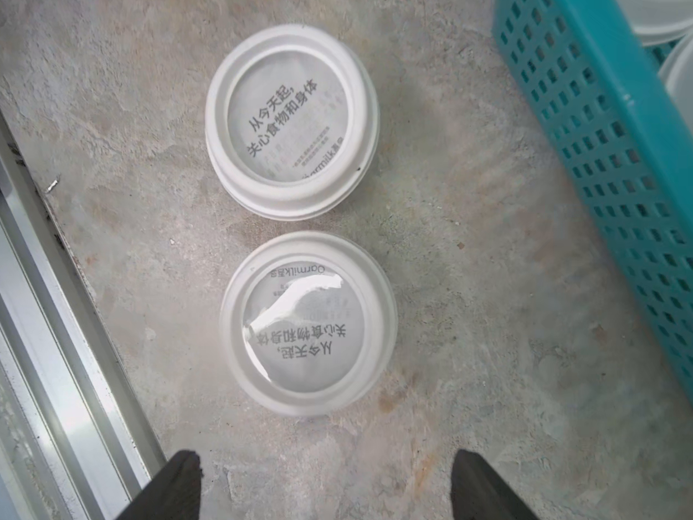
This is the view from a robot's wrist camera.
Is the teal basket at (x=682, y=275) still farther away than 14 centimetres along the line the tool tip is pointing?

No

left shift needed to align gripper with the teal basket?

No

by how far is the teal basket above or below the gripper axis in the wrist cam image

Up: 1.6 centimetres

